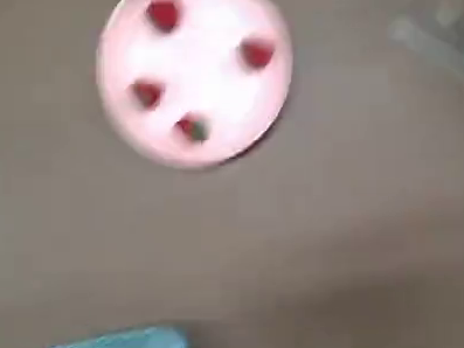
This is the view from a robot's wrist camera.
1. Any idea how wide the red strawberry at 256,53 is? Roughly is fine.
0.03 metres.
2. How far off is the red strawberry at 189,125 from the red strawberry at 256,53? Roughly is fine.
0.10 metres.
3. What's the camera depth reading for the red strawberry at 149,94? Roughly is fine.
0.48 metres.
